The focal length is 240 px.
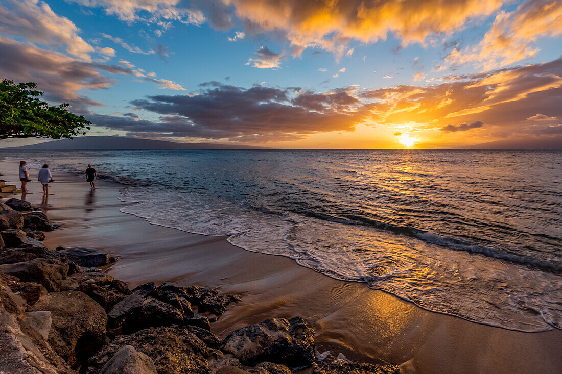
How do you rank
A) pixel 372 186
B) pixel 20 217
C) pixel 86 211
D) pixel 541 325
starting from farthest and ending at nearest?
pixel 372 186 → pixel 86 211 → pixel 20 217 → pixel 541 325

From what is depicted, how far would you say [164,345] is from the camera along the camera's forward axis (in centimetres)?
285

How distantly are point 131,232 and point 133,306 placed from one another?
19.7ft

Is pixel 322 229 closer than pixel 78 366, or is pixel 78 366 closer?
pixel 78 366

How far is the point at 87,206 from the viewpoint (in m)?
13.0

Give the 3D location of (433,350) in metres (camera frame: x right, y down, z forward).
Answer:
(2.39, 2.57, 3.71)

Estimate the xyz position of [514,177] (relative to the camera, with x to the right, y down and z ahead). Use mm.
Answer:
(25026, -985, 25344)

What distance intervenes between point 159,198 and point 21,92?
8.68 metres

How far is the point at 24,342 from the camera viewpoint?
1899 millimetres

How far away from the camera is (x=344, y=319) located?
14.3 feet

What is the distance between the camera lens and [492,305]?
490 cm

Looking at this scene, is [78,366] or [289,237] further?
[289,237]

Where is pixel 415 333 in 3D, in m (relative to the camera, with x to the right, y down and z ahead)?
(2.29, 2.52, 4.05)

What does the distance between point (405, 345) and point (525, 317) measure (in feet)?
9.44

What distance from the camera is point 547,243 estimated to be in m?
8.02

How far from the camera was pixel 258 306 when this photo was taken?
15.4 feet

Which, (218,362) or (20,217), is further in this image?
(20,217)

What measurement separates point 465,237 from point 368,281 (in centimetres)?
557

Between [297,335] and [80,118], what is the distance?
13847 millimetres

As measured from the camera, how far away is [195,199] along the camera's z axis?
16312 mm

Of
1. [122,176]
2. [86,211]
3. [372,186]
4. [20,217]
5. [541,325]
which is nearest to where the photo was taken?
[541,325]

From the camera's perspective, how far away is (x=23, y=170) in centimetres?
1538

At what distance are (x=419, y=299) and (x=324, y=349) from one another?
2.71m
